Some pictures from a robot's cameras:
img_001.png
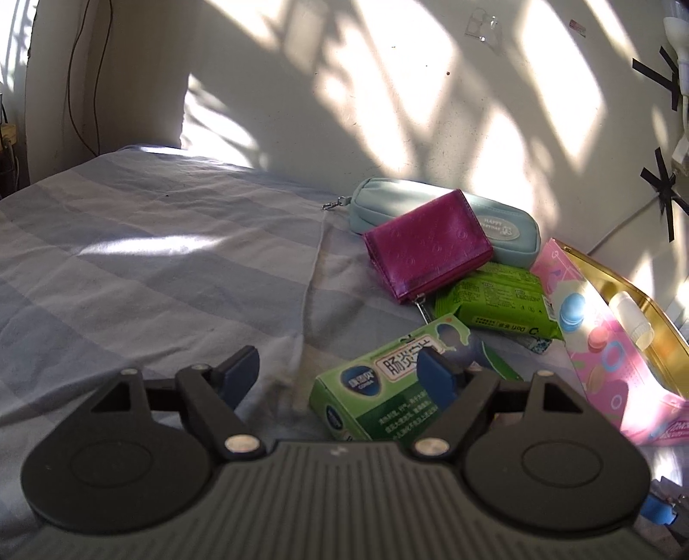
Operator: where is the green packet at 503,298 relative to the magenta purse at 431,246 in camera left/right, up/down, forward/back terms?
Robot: right: 6.5 cm, down: 4.4 cm and back: 1.0 cm
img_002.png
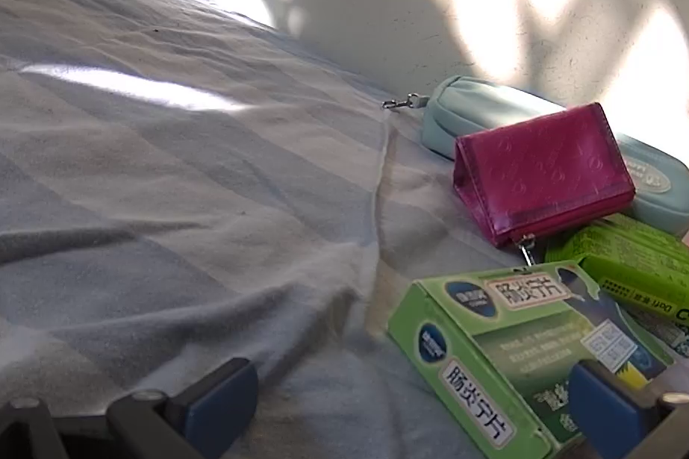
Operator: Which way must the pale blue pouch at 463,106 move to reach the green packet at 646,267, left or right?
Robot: right
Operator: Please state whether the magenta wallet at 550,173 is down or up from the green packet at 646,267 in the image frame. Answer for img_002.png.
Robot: up
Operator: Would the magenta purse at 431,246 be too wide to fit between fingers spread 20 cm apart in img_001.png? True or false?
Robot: false
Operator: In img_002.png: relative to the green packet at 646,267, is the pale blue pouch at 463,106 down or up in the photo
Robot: up
